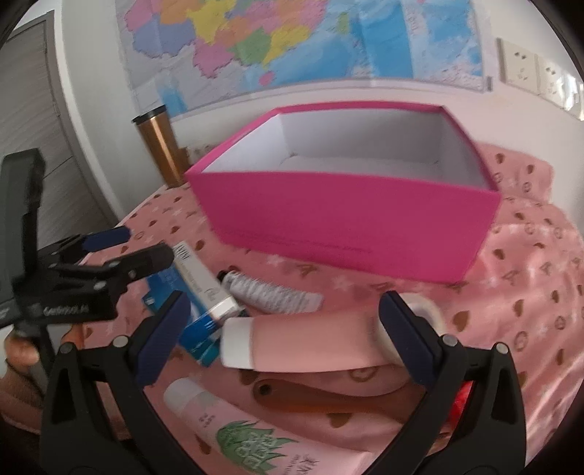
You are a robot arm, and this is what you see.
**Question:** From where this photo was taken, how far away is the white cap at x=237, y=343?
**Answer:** Around 133 millimeters.

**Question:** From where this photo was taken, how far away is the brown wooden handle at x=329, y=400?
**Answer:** Around 111 millimeters.

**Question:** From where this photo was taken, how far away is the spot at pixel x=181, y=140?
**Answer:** Around 563 millimeters.

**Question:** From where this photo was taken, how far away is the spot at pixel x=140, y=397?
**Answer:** Around 42 millimeters.

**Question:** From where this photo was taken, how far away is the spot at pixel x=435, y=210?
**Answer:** Around 127 millimeters.

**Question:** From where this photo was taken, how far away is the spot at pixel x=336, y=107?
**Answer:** Around 321 millimeters.

